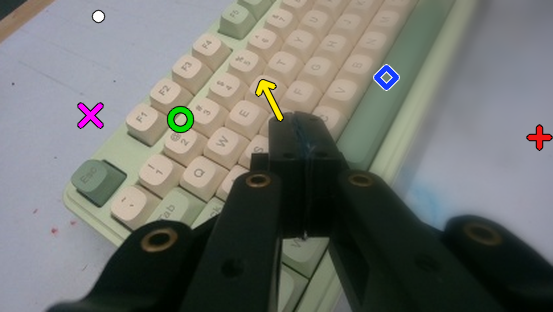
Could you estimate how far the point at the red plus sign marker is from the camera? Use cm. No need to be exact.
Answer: 14 cm from the camera.
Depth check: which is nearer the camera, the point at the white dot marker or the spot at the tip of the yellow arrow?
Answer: Should be the spot at the tip of the yellow arrow.
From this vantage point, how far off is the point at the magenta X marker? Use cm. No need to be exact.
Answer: That's 22 cm.
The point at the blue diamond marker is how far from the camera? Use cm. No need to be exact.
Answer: About 15 cm.
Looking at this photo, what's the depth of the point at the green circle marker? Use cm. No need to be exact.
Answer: The point at the green circle marker sits about 16 cm away.
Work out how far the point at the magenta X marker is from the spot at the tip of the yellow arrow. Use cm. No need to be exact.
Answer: Around 15 cm.
